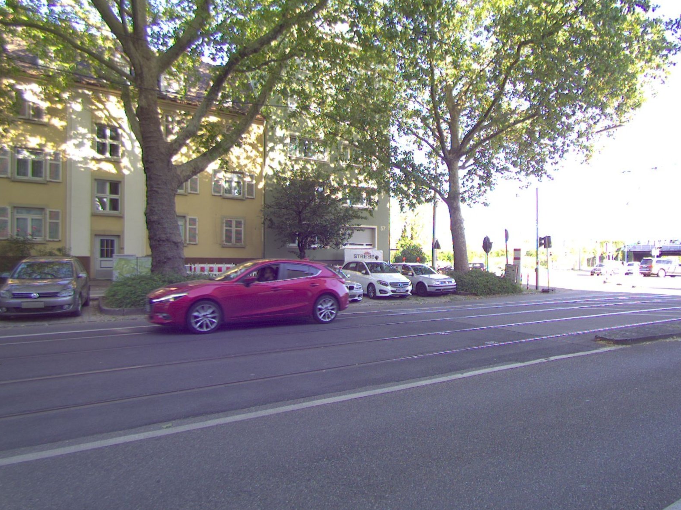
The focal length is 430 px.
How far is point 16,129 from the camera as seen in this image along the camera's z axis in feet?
73.5

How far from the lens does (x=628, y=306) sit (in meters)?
12.7

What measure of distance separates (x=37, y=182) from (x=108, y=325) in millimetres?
17815

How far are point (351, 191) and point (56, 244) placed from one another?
15953 millimetres

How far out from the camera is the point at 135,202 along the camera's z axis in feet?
81.2

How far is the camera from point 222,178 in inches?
1077

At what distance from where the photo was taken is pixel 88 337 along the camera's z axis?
7.88 m

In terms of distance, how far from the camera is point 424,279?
740 inches

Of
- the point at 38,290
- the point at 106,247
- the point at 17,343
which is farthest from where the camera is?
the point at 106,247

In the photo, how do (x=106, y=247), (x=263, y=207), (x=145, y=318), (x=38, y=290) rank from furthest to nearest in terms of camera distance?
(x=263, y=207), (x=106, y=247), (x=38, y=290), (x=145, y=318)

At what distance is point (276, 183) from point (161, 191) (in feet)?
46.8

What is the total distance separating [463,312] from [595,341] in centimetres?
425

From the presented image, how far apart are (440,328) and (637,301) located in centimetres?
978

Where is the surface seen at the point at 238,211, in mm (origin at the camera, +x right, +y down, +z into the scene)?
(-6463, -2670, 27756)

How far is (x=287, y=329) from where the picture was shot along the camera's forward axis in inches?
343

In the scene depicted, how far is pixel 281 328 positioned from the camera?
8.80 metres

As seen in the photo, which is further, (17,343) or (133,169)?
(133,169)

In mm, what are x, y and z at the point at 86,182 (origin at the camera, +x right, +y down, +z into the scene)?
(-13438, -3668, 23654)

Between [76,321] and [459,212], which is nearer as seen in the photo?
[76,321]

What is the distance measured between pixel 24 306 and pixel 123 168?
15.1 metres

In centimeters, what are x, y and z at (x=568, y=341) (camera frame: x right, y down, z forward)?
(390, 143, 705)

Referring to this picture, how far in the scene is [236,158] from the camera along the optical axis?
27716 millimetres

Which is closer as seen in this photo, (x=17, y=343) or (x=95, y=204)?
(x=17, y=343)
